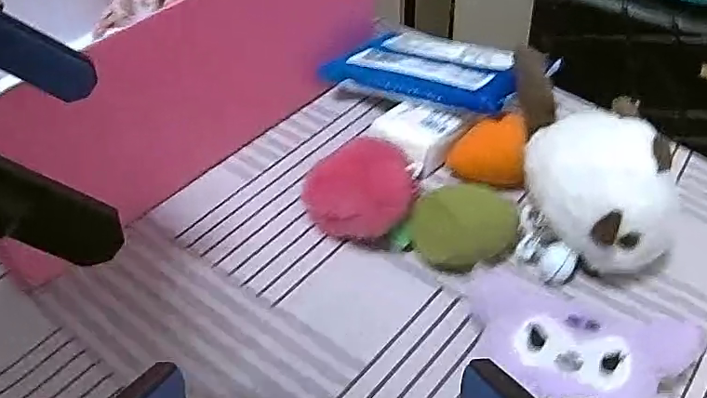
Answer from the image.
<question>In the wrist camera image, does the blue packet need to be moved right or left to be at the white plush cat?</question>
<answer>right</answer>
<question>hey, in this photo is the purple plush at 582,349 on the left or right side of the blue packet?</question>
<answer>right</answer>
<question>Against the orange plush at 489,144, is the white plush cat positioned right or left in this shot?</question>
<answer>right</answer>
